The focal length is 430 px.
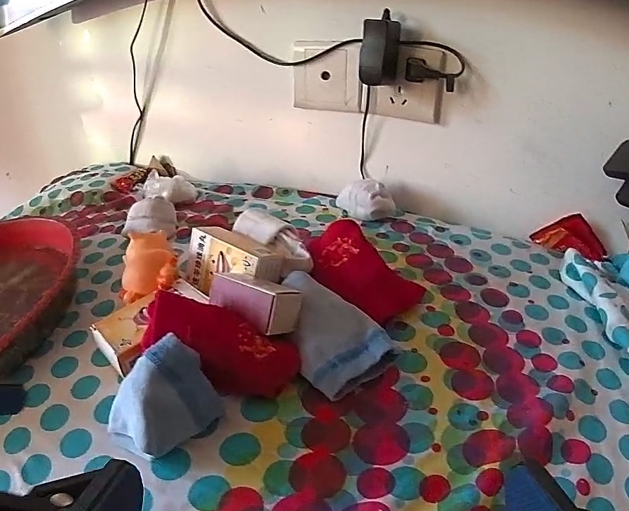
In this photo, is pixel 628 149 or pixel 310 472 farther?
pixel 628 149

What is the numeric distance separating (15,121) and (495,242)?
916 millimetres

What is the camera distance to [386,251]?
0.44 meters

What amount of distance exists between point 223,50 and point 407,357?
44.5cm

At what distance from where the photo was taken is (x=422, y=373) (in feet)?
0.95

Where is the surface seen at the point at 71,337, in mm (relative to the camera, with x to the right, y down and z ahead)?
(-211, 62, 326)

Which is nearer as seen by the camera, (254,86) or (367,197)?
(367,197)

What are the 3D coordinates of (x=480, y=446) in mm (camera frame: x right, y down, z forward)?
(103, 114, 232)

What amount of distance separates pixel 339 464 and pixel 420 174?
363 mm

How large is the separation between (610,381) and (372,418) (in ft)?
0.66

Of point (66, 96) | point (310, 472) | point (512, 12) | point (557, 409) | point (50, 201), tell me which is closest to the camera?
point (310, 472)

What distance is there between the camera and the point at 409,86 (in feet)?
1.46

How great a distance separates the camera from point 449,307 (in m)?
0.36

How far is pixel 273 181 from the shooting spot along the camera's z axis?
58.1cm

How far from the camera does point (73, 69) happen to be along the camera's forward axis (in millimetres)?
611

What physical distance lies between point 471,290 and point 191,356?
261mm

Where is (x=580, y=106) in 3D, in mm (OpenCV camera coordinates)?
(277, -173, 381)

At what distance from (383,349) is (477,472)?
0.334 feet

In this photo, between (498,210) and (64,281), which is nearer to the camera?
(64,281)

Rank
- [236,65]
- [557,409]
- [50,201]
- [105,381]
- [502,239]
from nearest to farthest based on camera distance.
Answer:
[557,409]
[105,381]
[502,239]
[236,65]
[50,201]

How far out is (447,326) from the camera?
33.6 cm

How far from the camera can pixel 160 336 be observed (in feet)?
0.83

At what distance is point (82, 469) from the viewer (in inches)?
8.54
